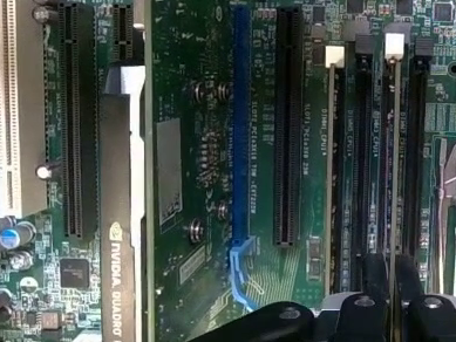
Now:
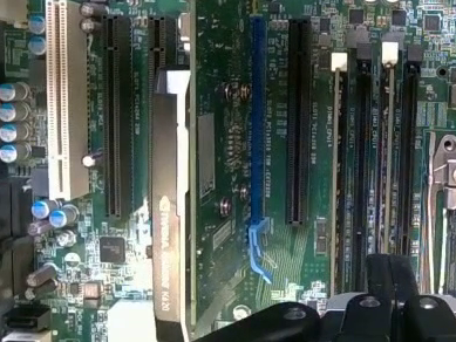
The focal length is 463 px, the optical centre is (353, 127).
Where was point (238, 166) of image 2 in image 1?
[215, 180]
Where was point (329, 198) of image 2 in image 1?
[324, 215]
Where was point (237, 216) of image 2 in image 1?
[214, 238]
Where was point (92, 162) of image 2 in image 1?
[47, 173]
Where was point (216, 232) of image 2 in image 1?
[184, 262]
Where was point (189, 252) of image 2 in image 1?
[146, 290]
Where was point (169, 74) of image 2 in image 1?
[123, 71]
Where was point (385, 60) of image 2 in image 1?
[388, 55]
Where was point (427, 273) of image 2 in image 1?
hidden
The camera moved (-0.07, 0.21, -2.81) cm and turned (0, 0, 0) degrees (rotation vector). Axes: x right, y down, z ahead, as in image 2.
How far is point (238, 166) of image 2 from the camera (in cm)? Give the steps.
In image 1: (215, 180)
Lens distortion: small
Without the rotation = (215, 180) rotated by (0, 0, 0) degrees = (215, 180)
Disparity in x = 215 - 238 = -23 px
Pixels from centre = 215 - 353 = -138 px
Depth = (focal length × move right - pixels from centre × move ahead) / disparity = (463 × (-0.07) - (-138) × (-2.81)) / (-23) = (-32.41 - 387.78) / (-23) = -420.19 / (-23) = 18.3 cm
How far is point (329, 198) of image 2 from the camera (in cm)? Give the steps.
In image 1: (324, 215)
Lens distortion: small
Without the rotation = (324, 215) rotated by (0, 0, 0) degrees = (324, 215)
Disparity in y = 215 - 198 = 17 px
Pixels from centre = 215 - 127 = 88 px
Depth = (focal length × move down - pixels from centre × move ahead) / disparity = (463 × 0.21 - 88 × (-2.81)) / 17 = (97.23 - (-247.28)) / 17 = 344.51 / 17 = 20.3 cm
